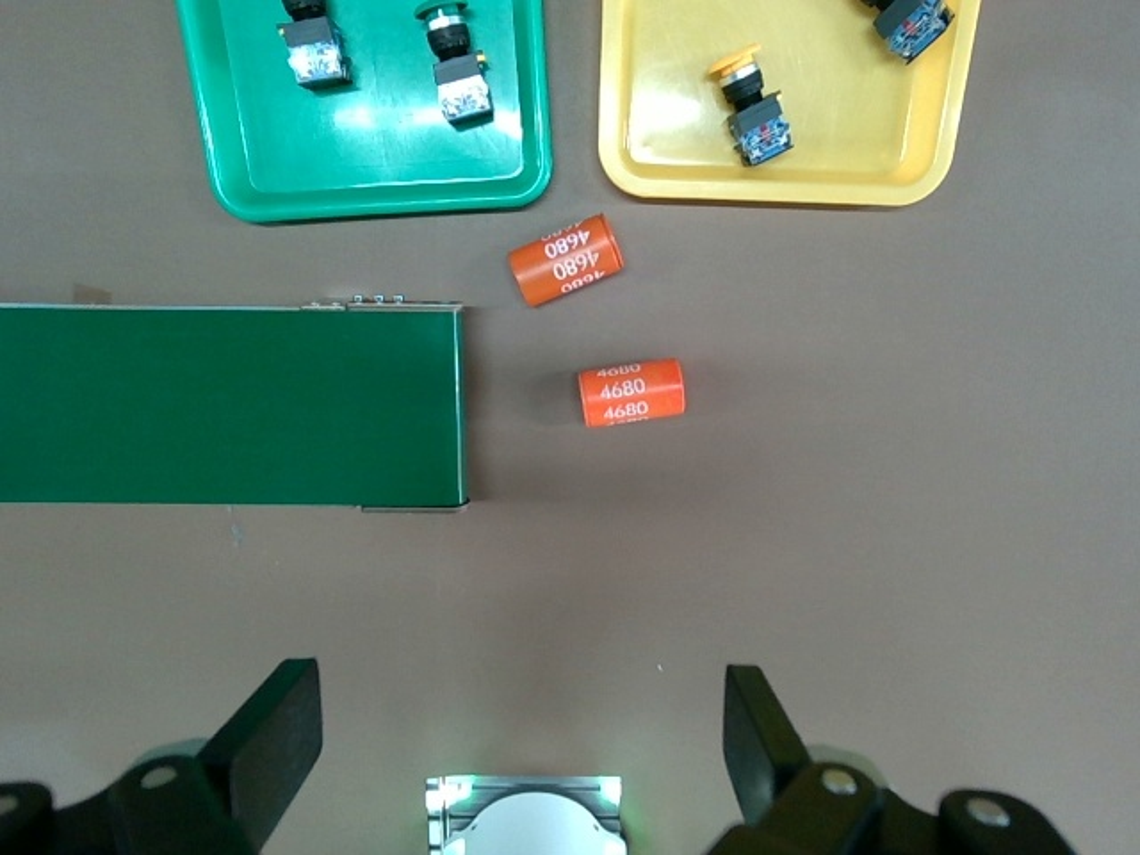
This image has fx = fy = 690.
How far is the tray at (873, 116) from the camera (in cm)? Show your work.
Physical size ≈ 26.6 cm
Edge pixels: (601, 102), (960, 102)
Size in the image = 960 - 601 = 359 px
Depth = focal length * physical size / size in the image = 690 * 26.6 / 359 = 51.1 cm
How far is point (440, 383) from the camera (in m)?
0.51
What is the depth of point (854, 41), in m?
0.51
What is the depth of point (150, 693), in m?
0.66
